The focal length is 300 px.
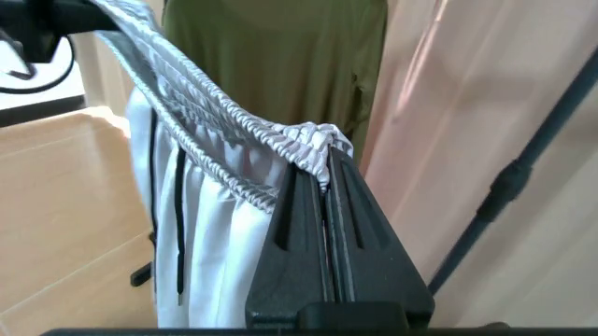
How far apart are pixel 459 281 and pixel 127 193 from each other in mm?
1154

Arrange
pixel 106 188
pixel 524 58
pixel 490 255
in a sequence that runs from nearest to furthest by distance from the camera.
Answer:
pixel 524 58
pixel 490 255
pixel 106 188

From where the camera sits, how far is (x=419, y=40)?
0.557 meters

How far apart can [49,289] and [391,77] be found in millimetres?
1096

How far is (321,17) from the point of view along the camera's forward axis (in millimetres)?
482

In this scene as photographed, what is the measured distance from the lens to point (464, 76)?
1.798ft

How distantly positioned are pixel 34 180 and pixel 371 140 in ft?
4.179

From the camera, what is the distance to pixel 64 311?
0.854 meters

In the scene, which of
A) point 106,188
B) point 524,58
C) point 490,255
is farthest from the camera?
point 106,188

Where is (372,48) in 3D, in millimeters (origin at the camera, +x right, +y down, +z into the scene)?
(124, -201, 509)

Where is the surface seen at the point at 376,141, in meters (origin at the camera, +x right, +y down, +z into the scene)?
(0.178, -0.062, 0.700)

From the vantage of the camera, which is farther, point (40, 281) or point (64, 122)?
point (64, 122)

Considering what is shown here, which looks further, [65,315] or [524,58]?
[65,315]

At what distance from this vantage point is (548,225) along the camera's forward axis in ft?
1.939

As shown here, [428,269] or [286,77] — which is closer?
[286,77]

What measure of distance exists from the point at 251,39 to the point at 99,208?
3.176ft

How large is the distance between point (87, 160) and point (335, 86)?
1.216 meters

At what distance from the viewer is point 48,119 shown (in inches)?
57.10

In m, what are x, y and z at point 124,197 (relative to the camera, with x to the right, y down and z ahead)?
(-0.659, 0.110, 1.161)

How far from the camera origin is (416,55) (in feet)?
1.873

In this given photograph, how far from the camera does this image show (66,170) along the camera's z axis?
4.020ft

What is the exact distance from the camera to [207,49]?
470 mm

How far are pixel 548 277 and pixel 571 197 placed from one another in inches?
7.97
